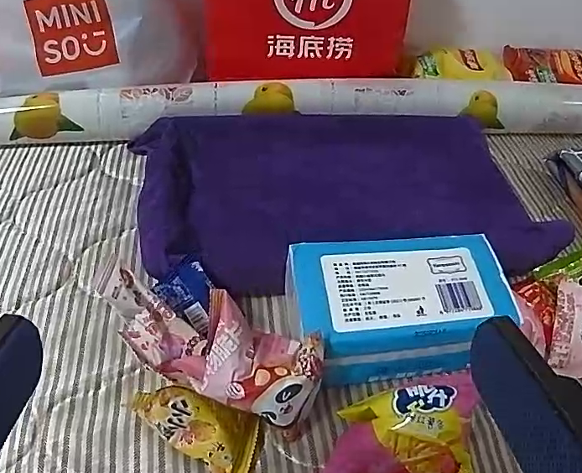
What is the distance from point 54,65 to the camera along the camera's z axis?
18.80 inches

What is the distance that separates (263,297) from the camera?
0.41m

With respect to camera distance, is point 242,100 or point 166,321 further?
point 242,100

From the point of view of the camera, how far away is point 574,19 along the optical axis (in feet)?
2.24

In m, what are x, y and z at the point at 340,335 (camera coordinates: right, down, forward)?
(0.031, 0.062, 0.317)

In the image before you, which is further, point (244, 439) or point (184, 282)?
point (184, 282)

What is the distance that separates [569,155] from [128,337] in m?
0.49

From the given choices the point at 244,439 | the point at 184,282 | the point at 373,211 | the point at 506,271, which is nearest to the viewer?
the point at 244,439

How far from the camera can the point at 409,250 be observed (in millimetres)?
369

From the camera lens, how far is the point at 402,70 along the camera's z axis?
0.63 meters

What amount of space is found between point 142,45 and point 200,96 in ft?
0.27

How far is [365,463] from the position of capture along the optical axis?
0.909 feet

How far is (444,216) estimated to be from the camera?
484 mm

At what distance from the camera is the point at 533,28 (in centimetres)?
68.6

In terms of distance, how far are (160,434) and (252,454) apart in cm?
5.8

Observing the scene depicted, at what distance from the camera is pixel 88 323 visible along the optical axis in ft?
1.22

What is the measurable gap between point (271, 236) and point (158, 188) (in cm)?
10.7

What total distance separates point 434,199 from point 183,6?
346 millimetres

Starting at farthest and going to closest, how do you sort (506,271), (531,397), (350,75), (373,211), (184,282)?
(350,75), (373,211), (506,271), (184,282), (531,397)

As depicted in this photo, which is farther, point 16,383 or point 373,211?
point 373,211

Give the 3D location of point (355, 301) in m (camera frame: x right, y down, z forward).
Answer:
(0.042, 0.043, 0.333)

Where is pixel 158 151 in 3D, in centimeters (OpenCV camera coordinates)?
(-12.5, -7.9, 47.1)

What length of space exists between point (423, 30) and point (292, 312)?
49.6cm
